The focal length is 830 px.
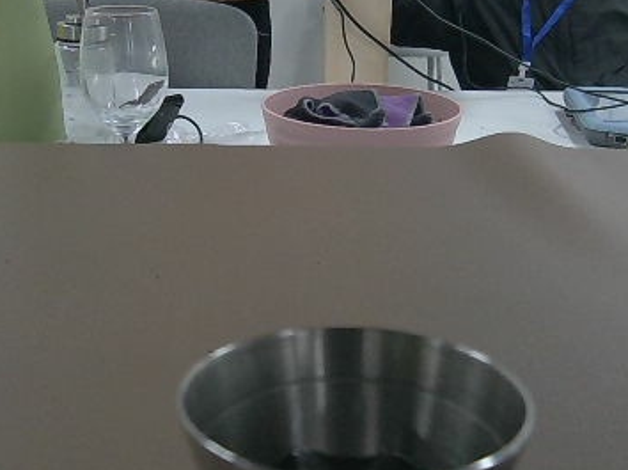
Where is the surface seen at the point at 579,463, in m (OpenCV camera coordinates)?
(0.091, 0.079, 0.291)

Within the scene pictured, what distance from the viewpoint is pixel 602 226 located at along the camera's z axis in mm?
503

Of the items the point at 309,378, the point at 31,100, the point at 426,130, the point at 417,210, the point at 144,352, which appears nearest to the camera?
the point at 309,378

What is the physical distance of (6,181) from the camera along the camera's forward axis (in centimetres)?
54.9

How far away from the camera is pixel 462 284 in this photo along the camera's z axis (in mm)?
421

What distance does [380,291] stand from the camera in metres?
0.409

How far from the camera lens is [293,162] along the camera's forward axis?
1.982 ft

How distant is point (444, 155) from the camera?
629mm

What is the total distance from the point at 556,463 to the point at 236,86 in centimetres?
112.4

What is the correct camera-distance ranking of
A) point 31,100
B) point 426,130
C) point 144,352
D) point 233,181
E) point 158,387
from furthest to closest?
point 426,130
point 31,100
point 233,181
point 144,352
point 158,387

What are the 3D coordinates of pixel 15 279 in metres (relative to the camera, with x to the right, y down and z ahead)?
(-0.151, 0.022, 0.411)

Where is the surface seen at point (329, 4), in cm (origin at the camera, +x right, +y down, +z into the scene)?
(2.2, -33.6, 119.6)

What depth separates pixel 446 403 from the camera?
0.127m

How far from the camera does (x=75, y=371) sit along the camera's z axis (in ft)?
1.093

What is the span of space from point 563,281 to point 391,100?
44.6 centimetres

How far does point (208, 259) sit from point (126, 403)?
136mm

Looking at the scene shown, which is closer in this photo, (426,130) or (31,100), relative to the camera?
(31,100)

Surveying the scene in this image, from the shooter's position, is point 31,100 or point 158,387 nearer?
point 158,387

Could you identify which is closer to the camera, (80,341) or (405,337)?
(405,337)

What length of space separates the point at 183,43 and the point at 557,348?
1.080 metres

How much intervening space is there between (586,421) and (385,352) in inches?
8.39

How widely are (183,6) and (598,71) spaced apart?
0.784 metres

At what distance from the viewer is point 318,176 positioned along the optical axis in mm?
575
